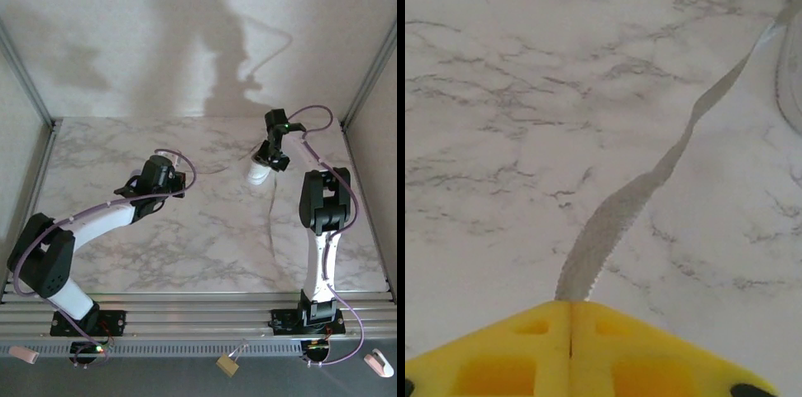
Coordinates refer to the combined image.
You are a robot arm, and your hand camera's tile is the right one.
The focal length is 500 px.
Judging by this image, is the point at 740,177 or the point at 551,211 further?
the point at 740,177

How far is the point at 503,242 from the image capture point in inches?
9.44

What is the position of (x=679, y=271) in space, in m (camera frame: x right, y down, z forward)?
(0.039, 0.038, 0.263)

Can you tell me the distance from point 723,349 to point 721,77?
16.8cm

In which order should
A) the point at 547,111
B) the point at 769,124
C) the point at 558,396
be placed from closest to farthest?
the point at 558,396, the point at 547,111, the point at 769,124

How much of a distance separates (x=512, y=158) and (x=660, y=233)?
0.286 feet

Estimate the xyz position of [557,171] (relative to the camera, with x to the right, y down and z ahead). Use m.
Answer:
(-0.025, -0.015, 0.262)

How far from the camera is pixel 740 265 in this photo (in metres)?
0.28

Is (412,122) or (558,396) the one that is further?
(412,122)

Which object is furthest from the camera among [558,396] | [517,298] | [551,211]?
[551,211]

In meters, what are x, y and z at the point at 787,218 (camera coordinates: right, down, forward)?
(0.106, 0.011, 0.296)

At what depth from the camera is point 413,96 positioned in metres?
0.25

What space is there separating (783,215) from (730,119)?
66mm

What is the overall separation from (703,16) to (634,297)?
201 millimetres

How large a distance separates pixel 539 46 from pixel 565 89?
3.2cm

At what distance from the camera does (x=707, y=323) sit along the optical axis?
25.7 cm

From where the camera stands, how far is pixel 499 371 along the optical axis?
73mm

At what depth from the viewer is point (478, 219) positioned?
0.24 m

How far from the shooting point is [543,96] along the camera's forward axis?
0.28 m

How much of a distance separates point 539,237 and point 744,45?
0.20 m

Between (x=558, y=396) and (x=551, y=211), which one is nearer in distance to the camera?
(x=558, y=396)

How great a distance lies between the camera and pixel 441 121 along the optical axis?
0.25m

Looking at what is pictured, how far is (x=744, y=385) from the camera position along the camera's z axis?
0.220ft
